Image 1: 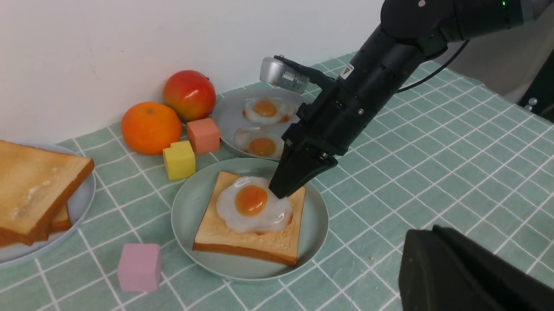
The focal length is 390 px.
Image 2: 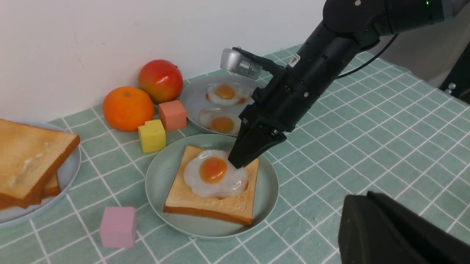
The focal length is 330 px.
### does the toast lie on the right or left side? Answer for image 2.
left

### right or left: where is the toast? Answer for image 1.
left

